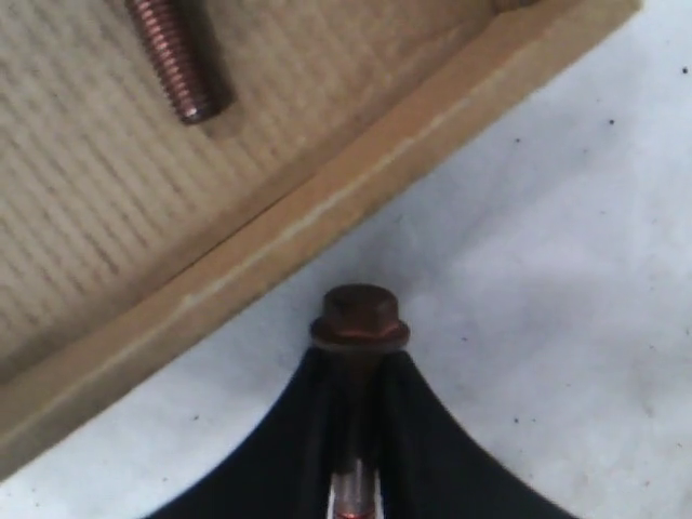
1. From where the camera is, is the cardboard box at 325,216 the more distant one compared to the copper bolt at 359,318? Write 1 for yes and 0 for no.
0
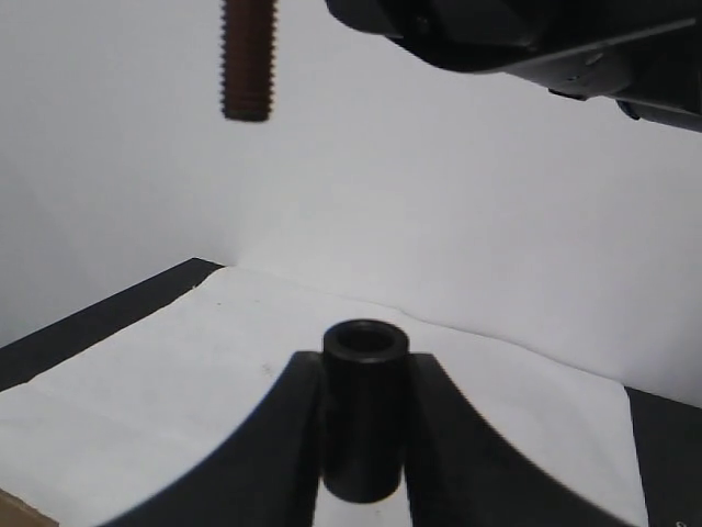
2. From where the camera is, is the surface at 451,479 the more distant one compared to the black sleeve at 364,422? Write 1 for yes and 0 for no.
0
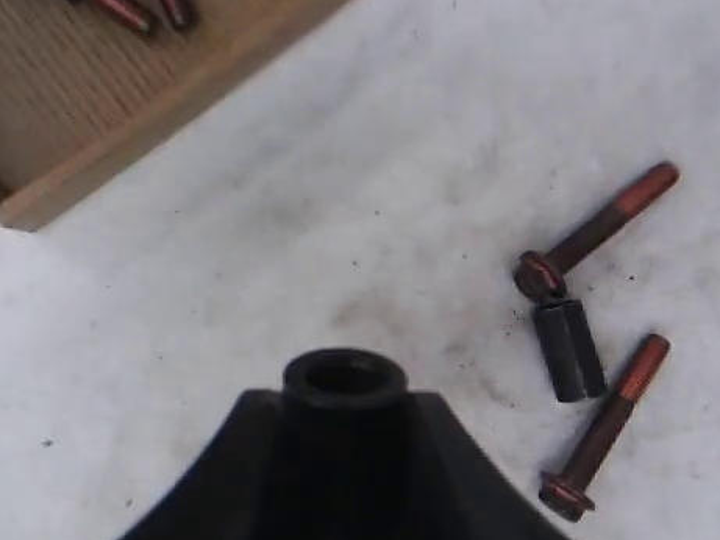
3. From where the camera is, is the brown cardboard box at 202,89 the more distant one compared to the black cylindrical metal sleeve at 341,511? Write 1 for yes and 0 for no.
1
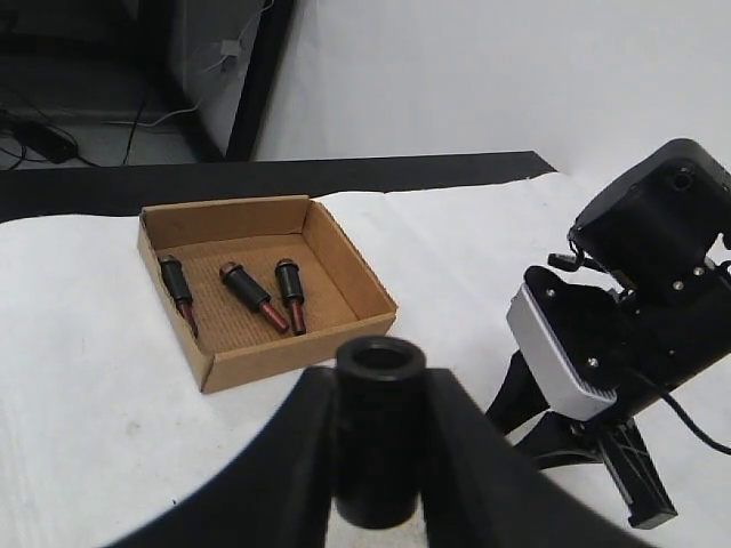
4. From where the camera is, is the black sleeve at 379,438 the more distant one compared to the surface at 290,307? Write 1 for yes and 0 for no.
0
